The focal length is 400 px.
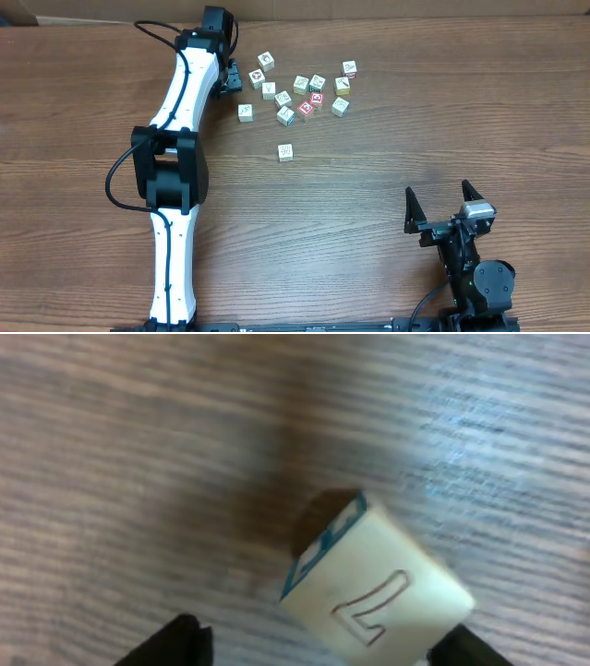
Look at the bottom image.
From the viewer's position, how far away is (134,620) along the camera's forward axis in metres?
0.126

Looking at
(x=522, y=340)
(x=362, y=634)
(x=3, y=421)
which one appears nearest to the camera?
(x=362, y=634)

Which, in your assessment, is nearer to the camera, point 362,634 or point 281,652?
point 362,634

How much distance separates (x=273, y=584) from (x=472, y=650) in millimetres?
60

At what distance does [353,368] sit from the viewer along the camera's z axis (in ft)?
0.352

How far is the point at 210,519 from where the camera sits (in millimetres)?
118

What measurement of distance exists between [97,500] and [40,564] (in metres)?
0.029

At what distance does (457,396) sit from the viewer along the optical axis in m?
0.105

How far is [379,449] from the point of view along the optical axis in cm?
11.0

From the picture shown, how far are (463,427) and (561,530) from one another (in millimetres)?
38

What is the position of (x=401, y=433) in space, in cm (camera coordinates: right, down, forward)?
(2.9, -1.8, 10.8)

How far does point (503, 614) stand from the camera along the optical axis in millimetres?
111

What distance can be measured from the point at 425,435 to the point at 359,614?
5.4 cm

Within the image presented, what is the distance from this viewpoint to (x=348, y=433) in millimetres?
110

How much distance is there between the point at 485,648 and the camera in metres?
0.076

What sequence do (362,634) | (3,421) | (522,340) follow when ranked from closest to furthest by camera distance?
1. (362,634)
2. (522,340)
3. (3,421)

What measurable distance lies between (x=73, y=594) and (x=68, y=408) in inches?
2.23

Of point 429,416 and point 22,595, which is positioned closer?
point 429,416

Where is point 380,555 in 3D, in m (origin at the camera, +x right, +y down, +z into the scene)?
(0.016, 0.011, 0.076)

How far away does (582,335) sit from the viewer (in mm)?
99

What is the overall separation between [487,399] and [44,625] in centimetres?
15.0

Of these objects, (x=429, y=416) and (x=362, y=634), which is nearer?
(x=362, y=634)

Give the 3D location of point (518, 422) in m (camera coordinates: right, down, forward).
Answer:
(0.059, -0.021, 0.103)
